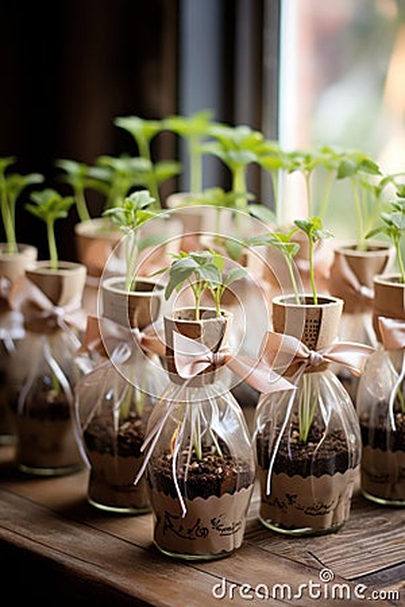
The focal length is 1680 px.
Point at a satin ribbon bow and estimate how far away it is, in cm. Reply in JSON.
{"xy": [224, 356], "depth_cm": 116.3}
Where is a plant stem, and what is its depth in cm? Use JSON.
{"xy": [358, 215], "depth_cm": 132.5}
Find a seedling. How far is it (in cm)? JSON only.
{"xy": [131, 227], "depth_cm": 120.3}
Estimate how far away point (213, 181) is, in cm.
174.6
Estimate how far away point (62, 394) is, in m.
1.36
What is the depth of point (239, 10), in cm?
168.1
